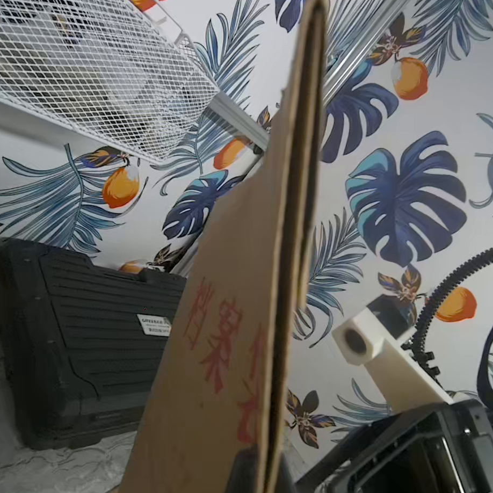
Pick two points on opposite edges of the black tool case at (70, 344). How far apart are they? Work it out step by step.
True size ≈ 27.0 cm
Endpoints: (46, 448), (90, 260)
Size in the image = √((90 - 46)² + (448 - 260)²) = 193 px
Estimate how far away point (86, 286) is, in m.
0.54
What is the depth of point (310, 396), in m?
0.85
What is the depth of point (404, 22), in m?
0.78
